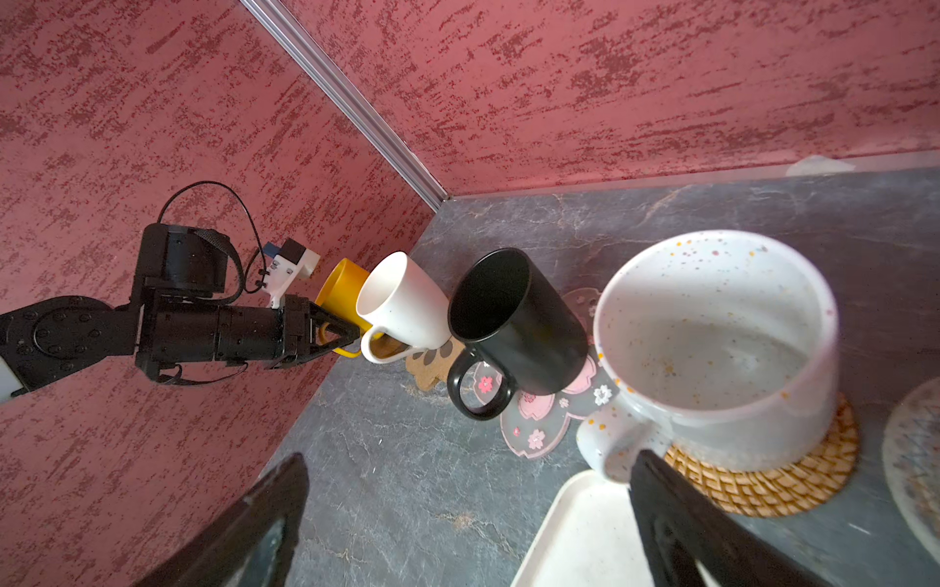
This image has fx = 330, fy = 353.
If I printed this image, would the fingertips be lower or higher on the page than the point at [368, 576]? Higher
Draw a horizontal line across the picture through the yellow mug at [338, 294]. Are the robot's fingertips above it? No
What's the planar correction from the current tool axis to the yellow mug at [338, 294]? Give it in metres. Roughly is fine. Left 0.16 m, down 0.11 m
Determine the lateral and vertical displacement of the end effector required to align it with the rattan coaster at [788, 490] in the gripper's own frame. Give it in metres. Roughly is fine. Right 0.17 m, down 0.08 m
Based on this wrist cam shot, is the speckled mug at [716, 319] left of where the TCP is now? No
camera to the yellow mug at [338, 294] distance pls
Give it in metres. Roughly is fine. ~0.43 m
